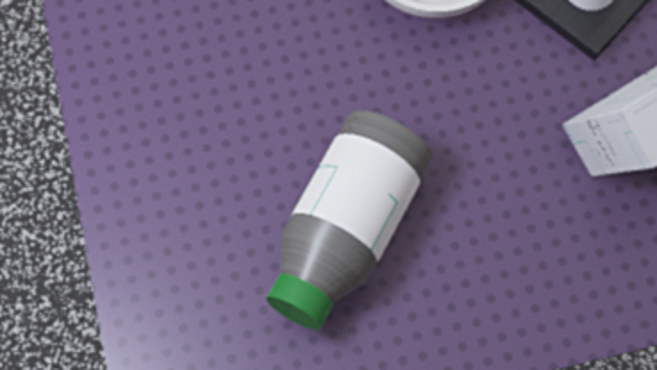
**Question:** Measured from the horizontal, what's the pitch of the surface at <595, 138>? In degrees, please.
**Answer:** 90°

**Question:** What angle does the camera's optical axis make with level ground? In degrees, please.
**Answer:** 69°

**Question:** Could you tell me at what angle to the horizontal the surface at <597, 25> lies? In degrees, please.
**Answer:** 0°

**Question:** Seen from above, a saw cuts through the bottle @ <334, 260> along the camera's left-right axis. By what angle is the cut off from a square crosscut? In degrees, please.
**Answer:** 26°

